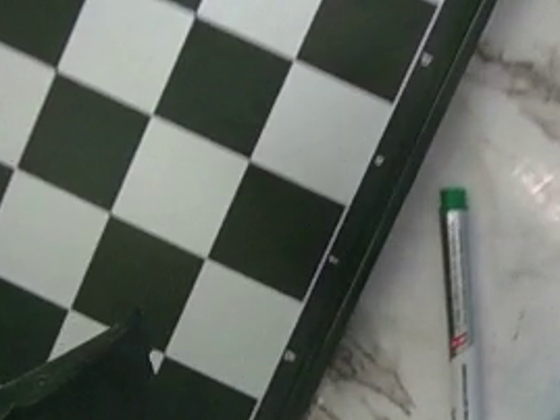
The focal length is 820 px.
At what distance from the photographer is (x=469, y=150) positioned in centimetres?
27.8

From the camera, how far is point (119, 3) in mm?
279

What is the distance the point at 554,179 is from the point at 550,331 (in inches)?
2.09

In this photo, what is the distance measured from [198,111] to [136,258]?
0.053m

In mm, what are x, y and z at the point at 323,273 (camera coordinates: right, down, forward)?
(15, 21, 269)

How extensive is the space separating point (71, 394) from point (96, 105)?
0.179 meters

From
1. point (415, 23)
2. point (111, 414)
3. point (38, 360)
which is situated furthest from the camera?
point (38, 360)

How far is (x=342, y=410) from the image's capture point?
290mm

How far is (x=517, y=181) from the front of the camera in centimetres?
27.4

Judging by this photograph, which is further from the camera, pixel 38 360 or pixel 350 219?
pixel 38 360

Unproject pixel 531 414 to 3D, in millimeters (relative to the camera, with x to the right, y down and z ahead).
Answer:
(88, 72, 276)

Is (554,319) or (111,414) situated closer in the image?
(111,414)

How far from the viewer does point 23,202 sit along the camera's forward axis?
289mm

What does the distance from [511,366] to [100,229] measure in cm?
14.7

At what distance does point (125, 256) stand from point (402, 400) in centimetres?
10.7

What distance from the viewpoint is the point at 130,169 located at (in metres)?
0.281

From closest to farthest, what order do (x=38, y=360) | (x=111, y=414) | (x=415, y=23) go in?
(x=111, y=414)
(x=415, y=23)
(x=38, y=360)

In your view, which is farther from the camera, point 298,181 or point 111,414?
point 298,181

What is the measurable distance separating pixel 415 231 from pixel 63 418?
0.186 m

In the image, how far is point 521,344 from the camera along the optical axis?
0.276 meters

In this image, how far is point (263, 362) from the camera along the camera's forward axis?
27.4cm

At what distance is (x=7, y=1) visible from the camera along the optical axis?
28.7 centimetres

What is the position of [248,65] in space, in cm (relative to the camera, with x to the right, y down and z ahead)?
(-0.9, -4.7, 27.1)
